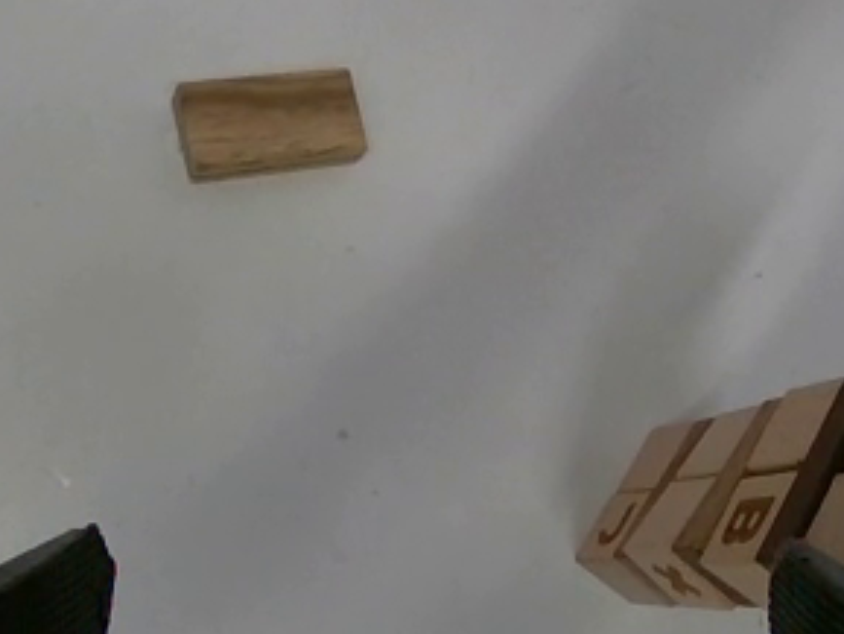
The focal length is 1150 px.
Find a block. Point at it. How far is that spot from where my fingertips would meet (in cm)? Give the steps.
Where the fingertips would meet: pixel (432, 555), depth ≈ 14.9 cm
Block: pixel (243, 127), depth ≈ 37.4 cm
Ahead = object depth - fingertip depth = 37.4 - 14.9 = 22.5 cm
Right of the fingertips ≈ -7.1 cm
Down from the fingertips ≈ -11.3 cm
Distance = √(ahead² + right² + down²) = √(22.5² + (-7.1)² + (-11.3)²) = 26.2 cm
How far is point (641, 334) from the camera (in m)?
0.436
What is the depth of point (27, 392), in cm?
35.4
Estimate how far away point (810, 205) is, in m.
0.472
